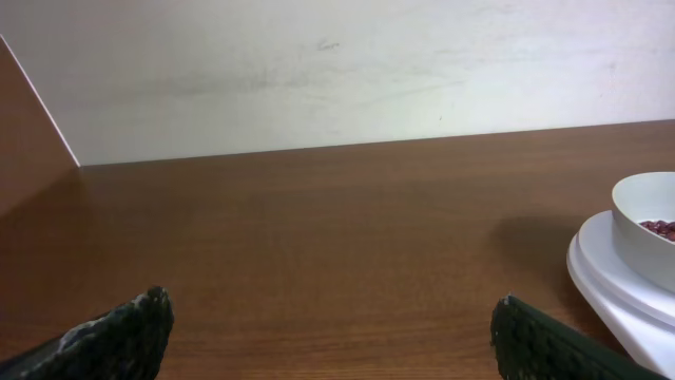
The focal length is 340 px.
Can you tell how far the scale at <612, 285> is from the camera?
Approx. 0.257 m
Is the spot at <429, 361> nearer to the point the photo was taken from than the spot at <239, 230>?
Yes
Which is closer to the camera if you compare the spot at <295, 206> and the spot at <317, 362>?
The spot at <317, 362>
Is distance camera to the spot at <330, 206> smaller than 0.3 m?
No
